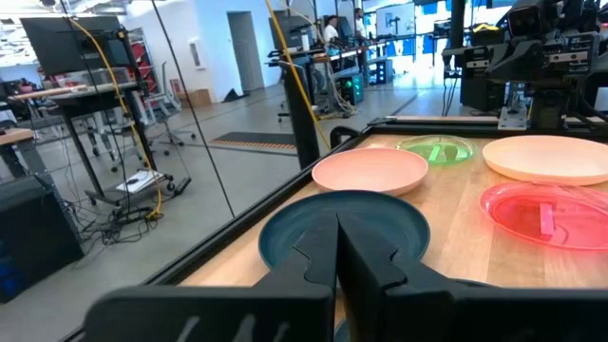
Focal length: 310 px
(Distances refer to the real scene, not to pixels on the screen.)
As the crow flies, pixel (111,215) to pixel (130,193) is 216 millimetres.
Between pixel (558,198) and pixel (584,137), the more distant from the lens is pixel (584,137).
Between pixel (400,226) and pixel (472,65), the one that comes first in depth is pixel (400,226).
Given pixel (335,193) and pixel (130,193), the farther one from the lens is pixel (130,193).
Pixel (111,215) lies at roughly 2417 millimetres from the camera.
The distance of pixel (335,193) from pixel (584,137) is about 497 millimetres.
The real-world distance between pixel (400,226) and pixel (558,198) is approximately 221 millimetres.
